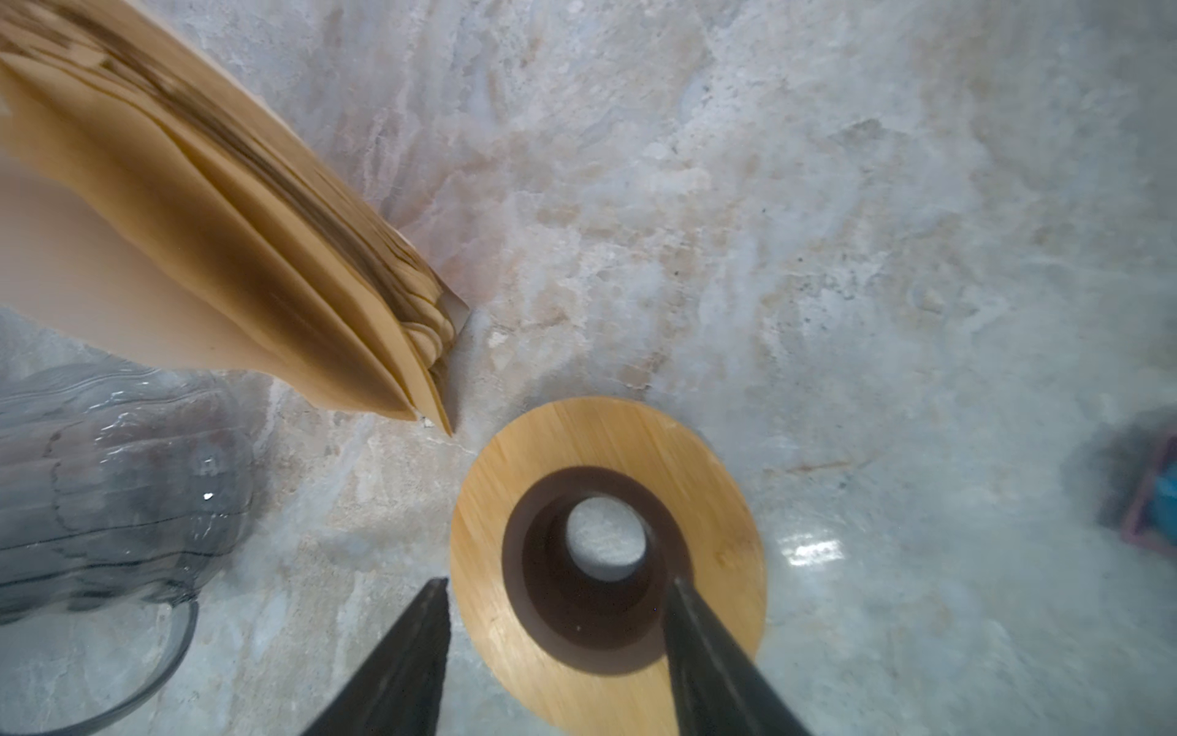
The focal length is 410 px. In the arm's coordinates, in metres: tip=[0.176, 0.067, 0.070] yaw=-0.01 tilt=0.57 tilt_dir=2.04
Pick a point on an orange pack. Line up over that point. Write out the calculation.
Orange pack: pixel (210, 243)
Spot straight below the gripper: (599, 516)
Error right in the picture ≈ -0.095 m
Error up in the picture ≈ 0.083 m
Picture right, in the arm's axes = (cos(yaw), sin(yaw)) = (cos(-0.01), sin(-0.01)) = (1.000, -0.010)
Picture up, in the arm's axes = (-sin(yaw), cos(yaw)) = (0.010, 1.000)
Move = error right × picture right + error up × picture up = -0.095 × (1.000, -0.010) + 0.083 × (0.010, 1.000) = (-0.094, 0.084) m
Target = tip + move = (0.176, 0.067) + (-0.094, 0.084) = (0.082, 0.151) m
Length of the move = √((-0.094)² + 0.084²) = 0.126 m
Lined up before the move (within 0.02 m)? 0.126 ≥ 0.02, so no
